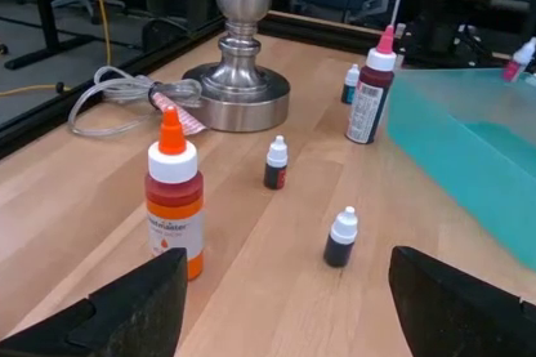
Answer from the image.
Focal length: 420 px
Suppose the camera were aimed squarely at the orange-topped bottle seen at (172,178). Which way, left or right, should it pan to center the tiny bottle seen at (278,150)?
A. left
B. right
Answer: B.
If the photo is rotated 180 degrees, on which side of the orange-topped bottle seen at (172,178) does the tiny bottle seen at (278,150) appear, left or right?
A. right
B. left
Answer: B.
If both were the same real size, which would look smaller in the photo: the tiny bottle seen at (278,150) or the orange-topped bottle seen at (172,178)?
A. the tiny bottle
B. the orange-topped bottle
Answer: A.
